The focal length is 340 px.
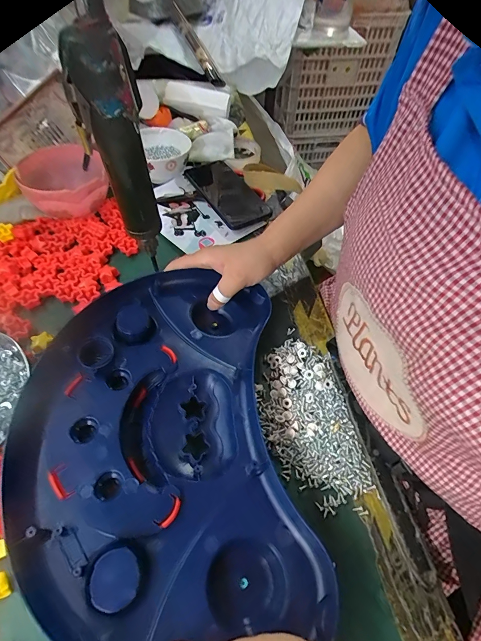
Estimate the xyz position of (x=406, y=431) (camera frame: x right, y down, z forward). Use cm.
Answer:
(12.3, 8.2, 25.0)

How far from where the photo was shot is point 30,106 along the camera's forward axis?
1.494ft

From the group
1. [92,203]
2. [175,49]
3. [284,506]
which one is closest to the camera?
[284,506]

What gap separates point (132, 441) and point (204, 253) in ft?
0.658

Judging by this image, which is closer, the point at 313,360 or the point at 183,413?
the point at 183,413

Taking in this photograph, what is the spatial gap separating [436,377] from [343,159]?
296 millimetres

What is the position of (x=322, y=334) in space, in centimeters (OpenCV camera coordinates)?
(9.8, 1.7, 40.3)

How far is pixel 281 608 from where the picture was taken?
0.233 metres

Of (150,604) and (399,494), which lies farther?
(399,494)

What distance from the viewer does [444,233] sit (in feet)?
0.605

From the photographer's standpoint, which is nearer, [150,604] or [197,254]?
[150,604]

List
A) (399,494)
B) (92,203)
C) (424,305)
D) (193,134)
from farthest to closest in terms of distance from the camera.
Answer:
(193,134)
(92,203)
(399,494)
(424,305)

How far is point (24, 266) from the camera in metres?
0.415

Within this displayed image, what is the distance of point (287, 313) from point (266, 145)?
660 millimetres

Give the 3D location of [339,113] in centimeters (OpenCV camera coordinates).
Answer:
(38.6, -80.9, 132.7)

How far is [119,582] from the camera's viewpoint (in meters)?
0.215

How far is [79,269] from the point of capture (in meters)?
0.424

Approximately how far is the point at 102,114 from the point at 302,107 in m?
1.266

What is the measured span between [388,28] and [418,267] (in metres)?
1.413

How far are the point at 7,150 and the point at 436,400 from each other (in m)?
0.605

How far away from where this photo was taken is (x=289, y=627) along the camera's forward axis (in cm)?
22.8

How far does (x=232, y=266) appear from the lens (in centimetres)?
36.0

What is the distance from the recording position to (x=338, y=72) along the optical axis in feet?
3.942
